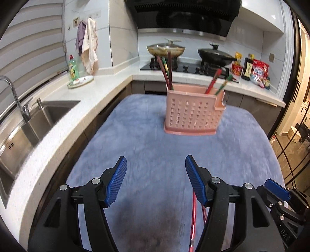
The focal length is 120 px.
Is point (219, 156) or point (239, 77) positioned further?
point (239, 77)

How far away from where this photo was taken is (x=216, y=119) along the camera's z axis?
345 millimetres

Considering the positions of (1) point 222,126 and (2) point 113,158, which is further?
(1) point 222,126

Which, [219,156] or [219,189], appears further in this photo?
[219,156]

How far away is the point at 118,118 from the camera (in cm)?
44.0

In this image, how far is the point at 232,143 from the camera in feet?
1.123

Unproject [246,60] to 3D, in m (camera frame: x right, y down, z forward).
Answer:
(0.812, -0.585, 0.716)

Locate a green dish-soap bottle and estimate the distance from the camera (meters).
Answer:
(73, 68), 0.688 meters

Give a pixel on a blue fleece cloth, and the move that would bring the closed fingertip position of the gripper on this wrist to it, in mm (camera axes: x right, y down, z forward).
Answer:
[147, 147], offset (-24, 26, 207)

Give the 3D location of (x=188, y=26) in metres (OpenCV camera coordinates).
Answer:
(0.306, -0.920, 0.779)

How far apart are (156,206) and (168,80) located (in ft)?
0.997

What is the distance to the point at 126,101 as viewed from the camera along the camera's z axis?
1.780ft

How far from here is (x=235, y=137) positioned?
1.196ft

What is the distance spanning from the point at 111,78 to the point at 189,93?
575 millimetres

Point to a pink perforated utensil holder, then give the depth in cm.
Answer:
[195,110], 31.9 cm

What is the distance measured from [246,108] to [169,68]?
2.622ft

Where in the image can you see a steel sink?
[38,120]

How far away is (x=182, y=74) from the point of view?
721mm

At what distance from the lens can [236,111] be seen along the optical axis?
0.505 m

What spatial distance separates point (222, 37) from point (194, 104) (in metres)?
1.082

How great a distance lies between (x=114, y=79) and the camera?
2.153 feet

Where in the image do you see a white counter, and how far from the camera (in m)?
(90, 93), 0.514 m
